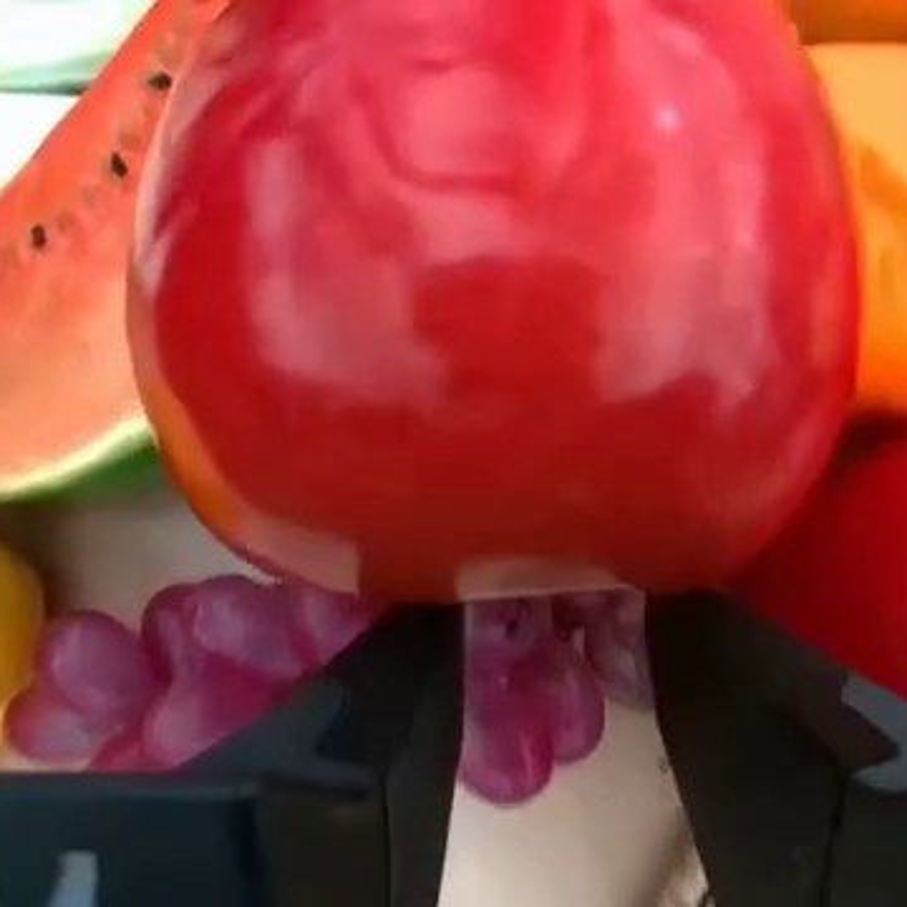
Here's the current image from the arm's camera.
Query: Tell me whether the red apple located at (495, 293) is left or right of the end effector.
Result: Should be left.
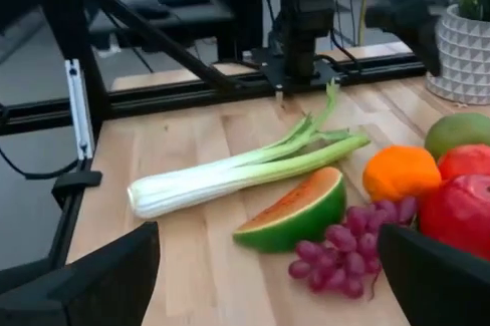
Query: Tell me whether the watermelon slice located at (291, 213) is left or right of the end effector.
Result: Should be right.
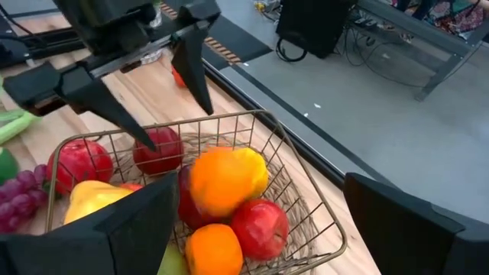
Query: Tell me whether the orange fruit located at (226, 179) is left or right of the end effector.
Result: Should be left.
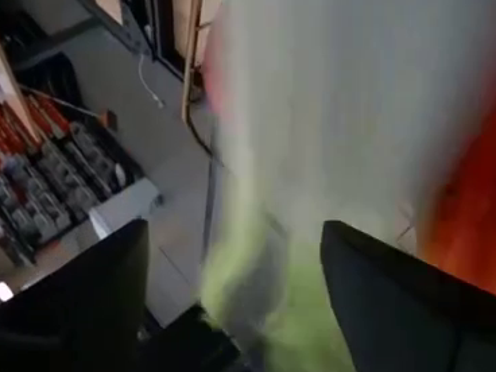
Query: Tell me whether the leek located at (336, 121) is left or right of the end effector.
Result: Should be right.
